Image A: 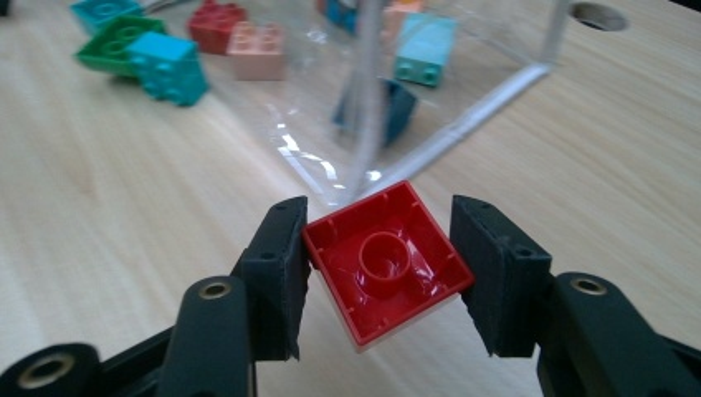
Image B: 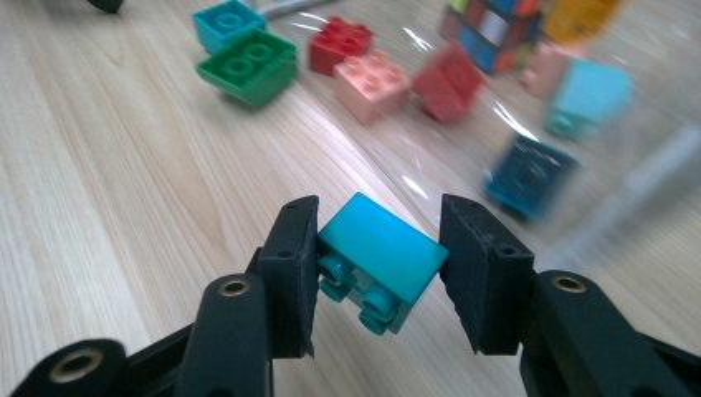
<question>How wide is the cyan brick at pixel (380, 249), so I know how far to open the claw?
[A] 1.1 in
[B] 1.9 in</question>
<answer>[A]</answer>
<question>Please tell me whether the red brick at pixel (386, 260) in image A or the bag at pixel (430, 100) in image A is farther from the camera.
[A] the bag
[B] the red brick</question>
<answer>[A]</answer>
